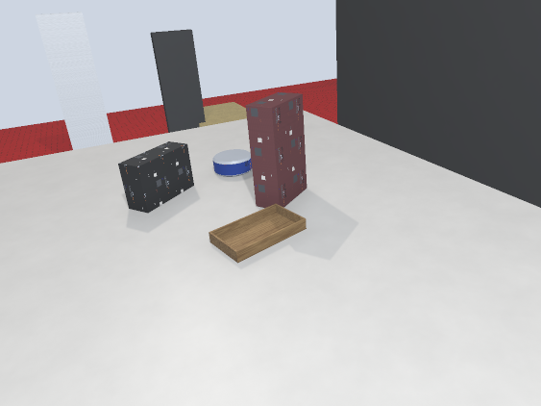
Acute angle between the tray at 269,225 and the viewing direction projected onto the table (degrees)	55 degrees
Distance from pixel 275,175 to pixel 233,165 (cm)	19.5 cm
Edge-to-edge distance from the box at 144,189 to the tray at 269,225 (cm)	17.2 cm
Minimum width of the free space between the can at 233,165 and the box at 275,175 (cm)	10.4 cm
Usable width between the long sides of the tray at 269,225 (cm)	7.2 cm
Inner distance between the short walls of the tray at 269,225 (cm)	12.7 cm
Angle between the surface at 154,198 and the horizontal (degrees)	90 degrees
